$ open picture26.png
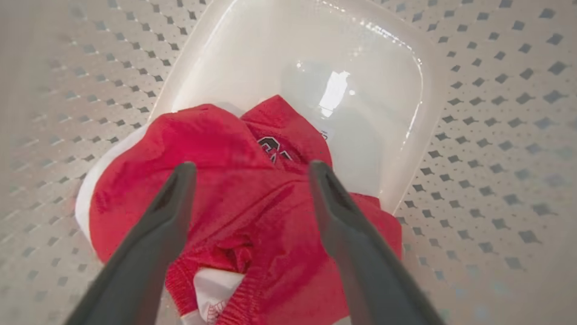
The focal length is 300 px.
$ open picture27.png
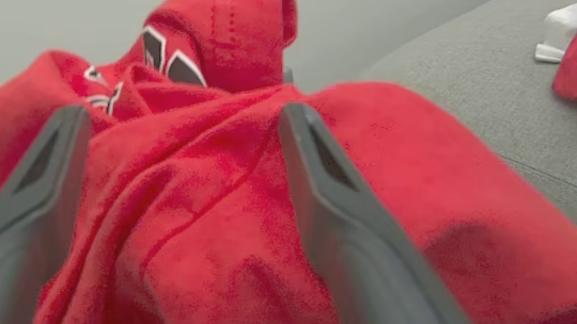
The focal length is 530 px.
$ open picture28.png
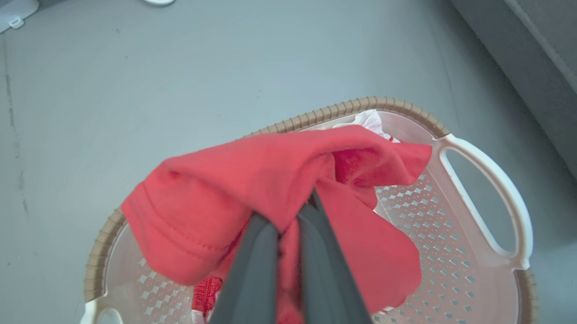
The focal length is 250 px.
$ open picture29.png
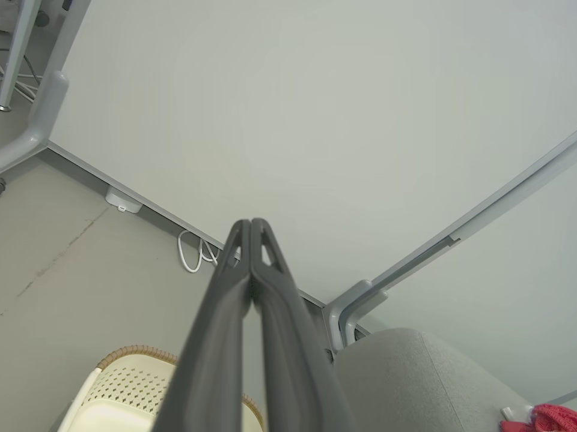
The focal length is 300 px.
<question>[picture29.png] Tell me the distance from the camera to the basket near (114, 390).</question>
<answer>Roughly 0.444m.</answer>
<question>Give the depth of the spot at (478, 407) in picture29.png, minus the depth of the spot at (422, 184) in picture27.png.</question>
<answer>0.457m.</answer>
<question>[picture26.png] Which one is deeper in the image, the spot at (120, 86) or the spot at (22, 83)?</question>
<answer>The spot at (120, 86).</answer>
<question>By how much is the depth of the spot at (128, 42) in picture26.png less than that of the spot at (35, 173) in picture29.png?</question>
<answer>0.467m.</answer>
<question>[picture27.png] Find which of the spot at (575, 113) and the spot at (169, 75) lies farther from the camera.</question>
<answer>The spot at (575, 113).</answer>
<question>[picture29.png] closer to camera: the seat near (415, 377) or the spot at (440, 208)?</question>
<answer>The seat near (415, 377).</answer>
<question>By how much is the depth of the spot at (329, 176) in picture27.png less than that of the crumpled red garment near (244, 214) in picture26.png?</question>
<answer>0.069m.</answer>
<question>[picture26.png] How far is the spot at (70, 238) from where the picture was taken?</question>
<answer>Roughly 0.177m.</answer>
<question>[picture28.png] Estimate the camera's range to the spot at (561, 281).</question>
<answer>Roughly 0.317m.</answer>
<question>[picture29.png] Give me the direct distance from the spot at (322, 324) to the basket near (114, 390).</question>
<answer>Roughly 0.677m.</answer>
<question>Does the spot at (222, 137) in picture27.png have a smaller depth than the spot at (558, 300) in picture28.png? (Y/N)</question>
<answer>Y.</answer>
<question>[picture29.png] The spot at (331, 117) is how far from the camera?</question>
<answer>Roughly 0.651m.</answer>
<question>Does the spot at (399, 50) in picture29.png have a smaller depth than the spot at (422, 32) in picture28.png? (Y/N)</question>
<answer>N.</answer>
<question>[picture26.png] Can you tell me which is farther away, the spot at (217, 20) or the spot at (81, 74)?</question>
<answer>The spot at (217, 20).</answer>
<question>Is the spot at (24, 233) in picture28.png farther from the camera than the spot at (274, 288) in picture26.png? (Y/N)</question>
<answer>Y.</answer>
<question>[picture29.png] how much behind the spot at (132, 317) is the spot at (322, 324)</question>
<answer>Roughly 0.404m.</answer>
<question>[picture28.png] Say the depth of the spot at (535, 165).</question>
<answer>Roughly 0.363m.</answer>
